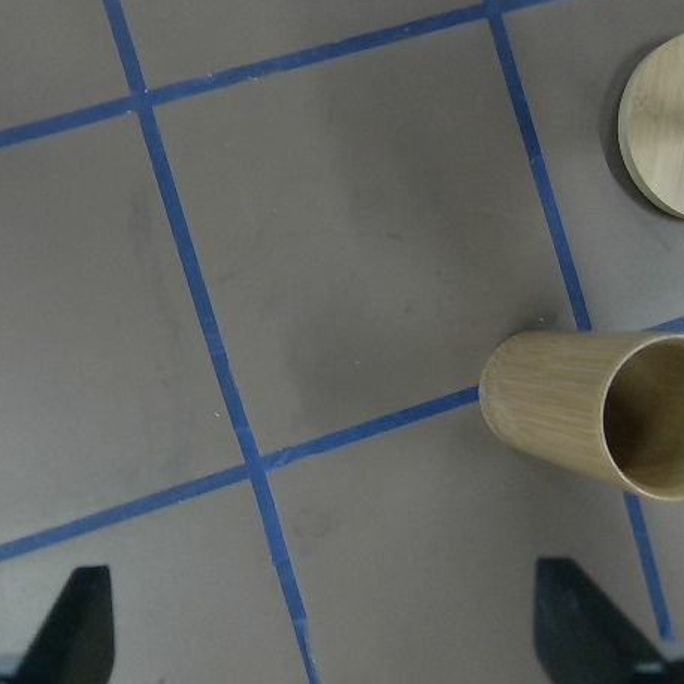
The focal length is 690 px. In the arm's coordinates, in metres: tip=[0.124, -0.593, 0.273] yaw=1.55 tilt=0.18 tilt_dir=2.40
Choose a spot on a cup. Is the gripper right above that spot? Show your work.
Cup: at (638, 411)
Spot straight below the gripper: (235, 431)
Error right in the image ~ 0.233 m
Error up in the image ~ 0.011 m
Image right, in the arm's axes = (cos(yaw), sin(yaw)) = (cos(1.55), sin(1.55)) = (0.021, 1.000)
Image up, in the arm's axes = (-sin(yaw), cos(yaw)) = (-1.000, 0.021)
Move = error right * image right + error up * image up = 0.233 * (0.021, 1.000) + 0.011 * (-1.000, 0.021) = (-0.006, 0.233) m
New position = tip + move = (0.124, -0.593) + (-0.006, 0.233) = (0.118, -0.360) m
Distance to move = sqrt((-0.006)**2 + 0.233**2) = 0.233 m
Lined up (within 0.02 m)? 0.233 >= 0.02, so no
